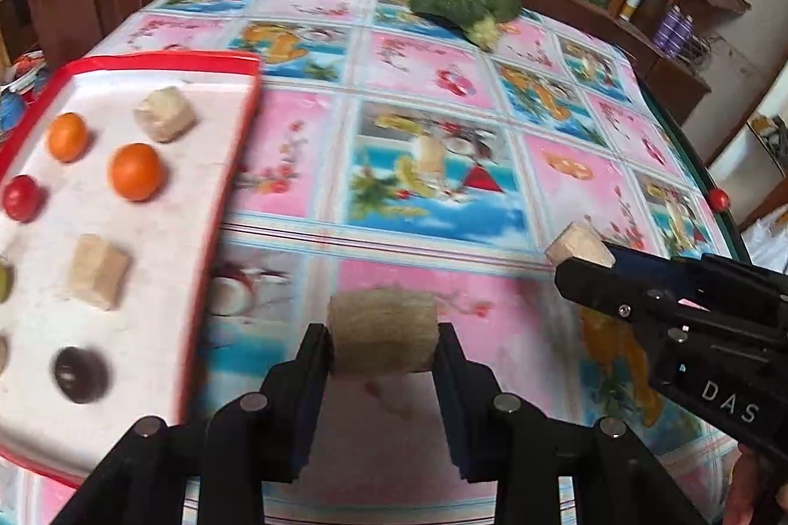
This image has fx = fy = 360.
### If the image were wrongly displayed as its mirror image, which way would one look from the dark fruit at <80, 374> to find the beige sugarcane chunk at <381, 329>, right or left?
left

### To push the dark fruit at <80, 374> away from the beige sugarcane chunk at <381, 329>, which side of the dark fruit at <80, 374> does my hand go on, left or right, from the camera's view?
right

